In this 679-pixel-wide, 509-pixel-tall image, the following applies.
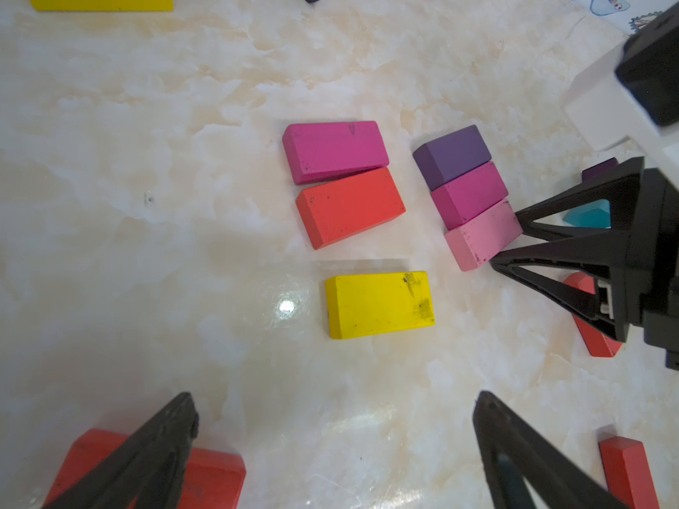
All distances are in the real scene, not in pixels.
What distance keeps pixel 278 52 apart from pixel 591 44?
1.549ft

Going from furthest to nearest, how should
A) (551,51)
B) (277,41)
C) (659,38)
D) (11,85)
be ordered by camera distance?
(551,51)
(277,41)
(11,85)
(659,38)

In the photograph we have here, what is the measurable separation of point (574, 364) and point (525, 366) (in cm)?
5.8

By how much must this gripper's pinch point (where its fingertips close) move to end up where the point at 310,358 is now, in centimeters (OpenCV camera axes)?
(-1.4, 0.1, 5.0)

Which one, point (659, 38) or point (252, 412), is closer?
point (659, 38)

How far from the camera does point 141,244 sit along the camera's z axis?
12.7cm

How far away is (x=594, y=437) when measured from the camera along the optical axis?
0.725 ft

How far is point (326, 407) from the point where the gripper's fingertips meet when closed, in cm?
5.4

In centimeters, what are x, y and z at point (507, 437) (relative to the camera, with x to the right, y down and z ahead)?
(4.6, 4.6, 7.9)

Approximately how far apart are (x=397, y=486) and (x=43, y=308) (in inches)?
6.95

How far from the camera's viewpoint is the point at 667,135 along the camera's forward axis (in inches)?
4.01

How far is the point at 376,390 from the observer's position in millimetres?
157

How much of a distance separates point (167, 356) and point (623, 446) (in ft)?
1.01

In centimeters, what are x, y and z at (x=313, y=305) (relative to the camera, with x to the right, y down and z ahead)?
(-1.4, 2.5, 15.4)

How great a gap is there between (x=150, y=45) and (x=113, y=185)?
76 millimetres

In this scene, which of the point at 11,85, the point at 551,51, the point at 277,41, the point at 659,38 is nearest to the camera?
the point at 659,38

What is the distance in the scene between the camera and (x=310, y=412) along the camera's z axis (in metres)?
0.14

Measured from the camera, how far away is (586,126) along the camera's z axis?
0.372 feet

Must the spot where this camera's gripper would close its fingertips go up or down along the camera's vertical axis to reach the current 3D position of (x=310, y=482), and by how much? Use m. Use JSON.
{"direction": "down", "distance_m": 0.051}

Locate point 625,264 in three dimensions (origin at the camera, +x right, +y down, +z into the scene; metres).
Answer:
(0.133, 0.004, 0.134)

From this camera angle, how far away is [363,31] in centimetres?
21.4

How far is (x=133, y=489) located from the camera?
0.225 ft

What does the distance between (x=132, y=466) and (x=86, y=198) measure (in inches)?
4.20

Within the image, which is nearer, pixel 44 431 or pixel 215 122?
pixel 44 431

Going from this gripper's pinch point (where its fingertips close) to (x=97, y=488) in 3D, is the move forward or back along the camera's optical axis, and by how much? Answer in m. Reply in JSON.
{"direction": "back", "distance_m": 0.036}

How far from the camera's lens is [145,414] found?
115 mm

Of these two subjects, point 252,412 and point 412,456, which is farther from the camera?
point 412,456
